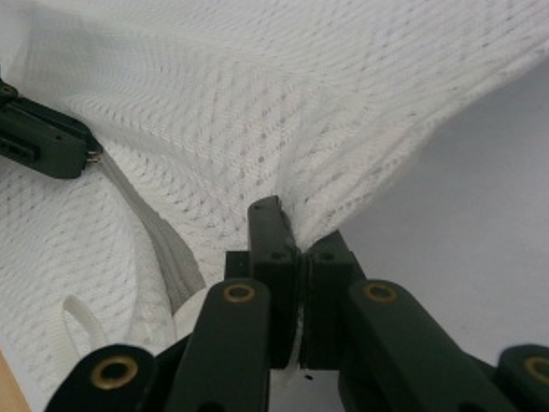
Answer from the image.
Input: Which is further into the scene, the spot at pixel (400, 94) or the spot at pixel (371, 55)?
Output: the spot at pixel (371, 55)
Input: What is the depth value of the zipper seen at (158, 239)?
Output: 160 millimeters
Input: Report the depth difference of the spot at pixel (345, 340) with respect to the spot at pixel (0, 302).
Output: -108 millimeters
